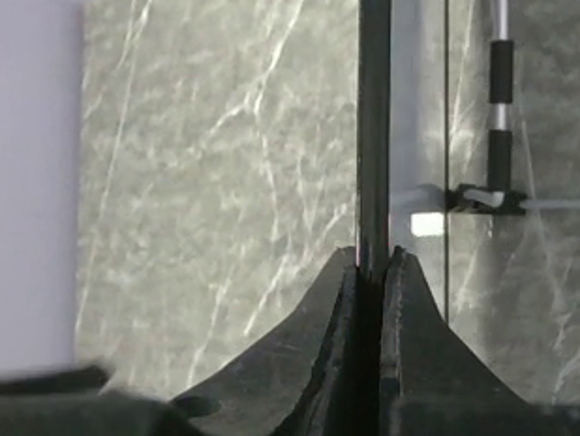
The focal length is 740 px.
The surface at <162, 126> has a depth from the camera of twenty-eight inches.
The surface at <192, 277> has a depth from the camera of twenty-six inches.
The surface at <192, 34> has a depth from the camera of twenty-seven inches.
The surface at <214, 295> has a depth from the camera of twenty-five inches.
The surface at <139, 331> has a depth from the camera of twenty-nine inches.
